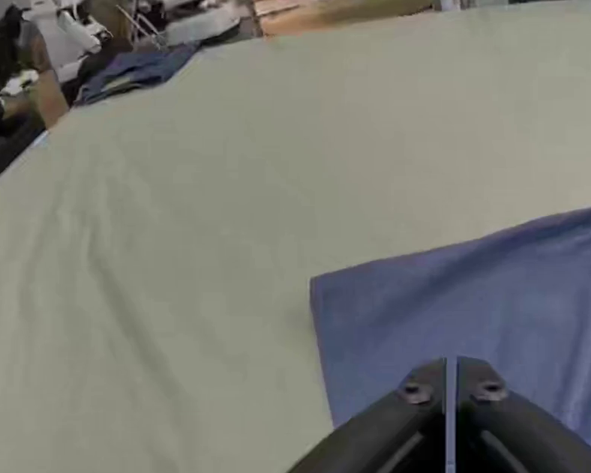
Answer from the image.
Order the surface at (72,264) and the surface at (367,214) by distance to the camera: which is closest? -> The surface at (367,214).
Which is at a greater distance from the camera, the surface at (101,127) or the surface at (497,98)? -> The surface at (101,127).
What is the distance between the camera and the surface at (169,186)? -> 50.8 centimetres.
Say which is nearer to the lens: the surface at (327,184) or the surface at (199,302). -> The surface at (199,302).
